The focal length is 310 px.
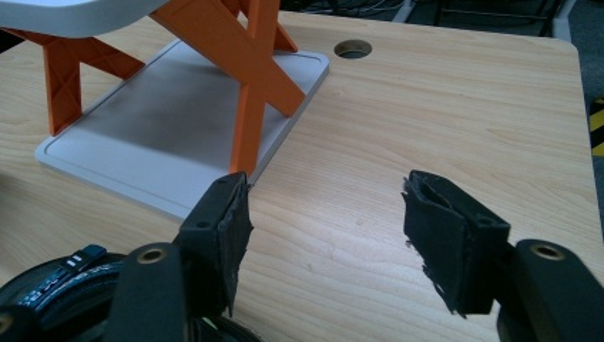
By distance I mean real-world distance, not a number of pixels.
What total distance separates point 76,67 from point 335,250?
33.6 cm

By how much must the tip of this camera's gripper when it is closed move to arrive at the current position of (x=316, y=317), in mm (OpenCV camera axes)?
(1, 90, 91)

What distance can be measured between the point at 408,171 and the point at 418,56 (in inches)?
7.41

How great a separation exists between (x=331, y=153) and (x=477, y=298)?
0.227m

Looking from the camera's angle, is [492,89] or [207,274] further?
[492,89]

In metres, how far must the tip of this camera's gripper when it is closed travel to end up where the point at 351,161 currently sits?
0.178

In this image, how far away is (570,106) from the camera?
0.994ft

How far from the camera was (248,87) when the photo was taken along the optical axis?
23.0cm

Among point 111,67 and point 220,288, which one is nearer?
point 220,288

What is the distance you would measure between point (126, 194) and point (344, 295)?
0.204 m

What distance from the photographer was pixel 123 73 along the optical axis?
0.386 m

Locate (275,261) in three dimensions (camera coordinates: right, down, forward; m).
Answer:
(-0.019, 0.068, 0.231)

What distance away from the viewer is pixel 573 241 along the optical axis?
0.219m

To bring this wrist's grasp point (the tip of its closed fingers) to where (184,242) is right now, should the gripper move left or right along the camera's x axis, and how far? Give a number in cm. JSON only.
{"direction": "left", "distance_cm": 3.5}

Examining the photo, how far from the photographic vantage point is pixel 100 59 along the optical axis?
0.356 meters

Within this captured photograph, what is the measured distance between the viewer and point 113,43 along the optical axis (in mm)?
492

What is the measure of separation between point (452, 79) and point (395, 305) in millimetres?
264

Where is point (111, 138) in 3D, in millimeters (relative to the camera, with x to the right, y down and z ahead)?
(-200, -34, 325)

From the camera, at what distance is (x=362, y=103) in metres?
0.336

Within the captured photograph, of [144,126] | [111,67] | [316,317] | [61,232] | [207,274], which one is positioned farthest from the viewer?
[111,67]

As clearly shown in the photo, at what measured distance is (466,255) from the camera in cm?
7.1

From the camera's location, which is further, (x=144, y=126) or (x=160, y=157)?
(x=144, y=126)

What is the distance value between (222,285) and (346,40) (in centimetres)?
41.4

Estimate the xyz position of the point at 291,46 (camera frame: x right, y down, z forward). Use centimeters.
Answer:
(-1.3, -15.7, 38.9)

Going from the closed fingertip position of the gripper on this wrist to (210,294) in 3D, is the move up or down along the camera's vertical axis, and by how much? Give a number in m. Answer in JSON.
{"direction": "down", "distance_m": 0.023}

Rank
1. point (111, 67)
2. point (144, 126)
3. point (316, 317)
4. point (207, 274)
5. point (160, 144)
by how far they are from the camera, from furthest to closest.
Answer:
point (111, 67) → point (144, 126) → point (160, 144) → point (316, 317) → point (207, 274)

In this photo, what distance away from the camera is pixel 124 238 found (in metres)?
0.255
